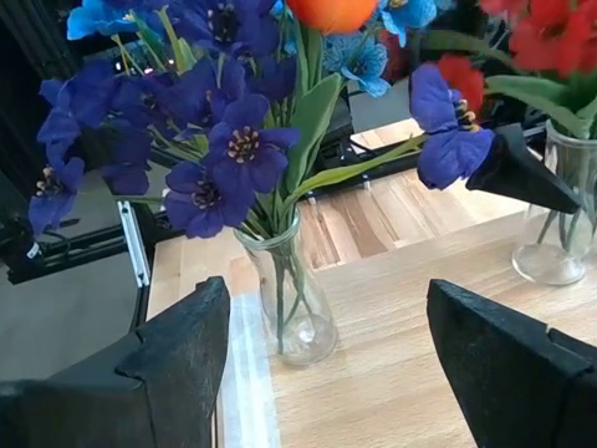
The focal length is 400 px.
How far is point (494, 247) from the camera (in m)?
0.397
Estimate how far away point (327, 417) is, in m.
0.307
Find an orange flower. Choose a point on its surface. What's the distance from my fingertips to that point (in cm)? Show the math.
Where the fingertips would meet: pixel (337, 293), depth ≈ 10.9 cm
Orange flower: pixel (346, 19), depth ≈ 14.0 cm
Forward = object depth - fingertip depth = 14.0 - 10.9 = 3.1 cm
Right of the fingertips ≈ 0.6 cm
Down from the fingertips ≈ -9.0 cm
Straight-line distance = √(forward² + right² + down²) = √(3.1² + 0.6² + (-9.0)²) = 9.5 cm
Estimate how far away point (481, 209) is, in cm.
65.0
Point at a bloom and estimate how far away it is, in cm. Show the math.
Position in the image: (205, 209)
Edge pixels: (170, 189), (239, 224)
Span in pixels = √((239 - 170)² + (224 - 189)²) = 77 px
Actual span ≈ 3.2 cm
Depth = focal length · actual span / span in pixels = 400 · 3.2 / 77 = 16.6 cm
